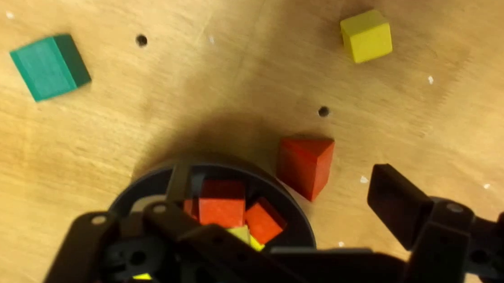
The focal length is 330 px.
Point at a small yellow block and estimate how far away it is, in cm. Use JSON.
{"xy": [368, 36], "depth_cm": 23.6}
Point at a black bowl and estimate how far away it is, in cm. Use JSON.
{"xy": [304, 220], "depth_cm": 25.9}
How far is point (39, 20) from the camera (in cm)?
25.8
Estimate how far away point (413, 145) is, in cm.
28.8
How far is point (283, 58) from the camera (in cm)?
26.4
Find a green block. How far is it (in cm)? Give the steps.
Position in the image: (47, 69)
Endpoints: (23, 79), (79, 53)
Size in pixels = √((79 - 23)² + (79 - 53)²) = 62 px
Actual size ≈ 4.5 cm
Distance = focal length × actual size / size in pixels = 330 × 4.5 / 62 = 24.0 cm
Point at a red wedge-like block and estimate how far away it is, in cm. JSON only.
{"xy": [306, 167], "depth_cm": 26.0}
